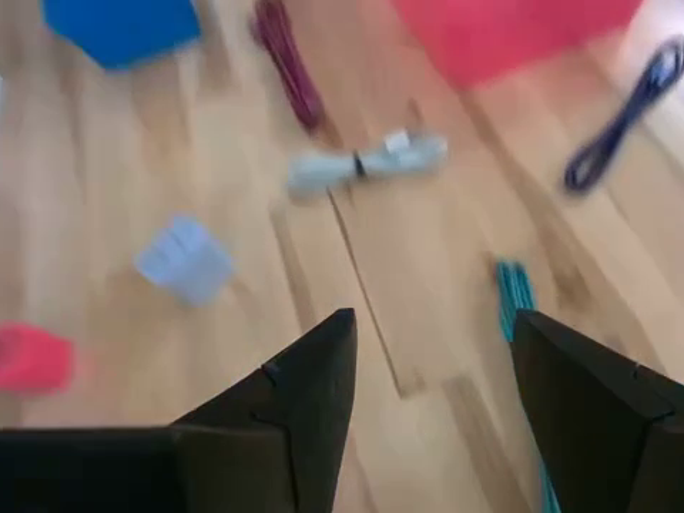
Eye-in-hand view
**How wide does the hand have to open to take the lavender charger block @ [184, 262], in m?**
0.051 metres

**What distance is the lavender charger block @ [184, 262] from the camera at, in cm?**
27.1 centimetres

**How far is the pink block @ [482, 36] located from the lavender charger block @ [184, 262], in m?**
0.240 metres

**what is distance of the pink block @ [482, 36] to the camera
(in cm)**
31.0 centimetres

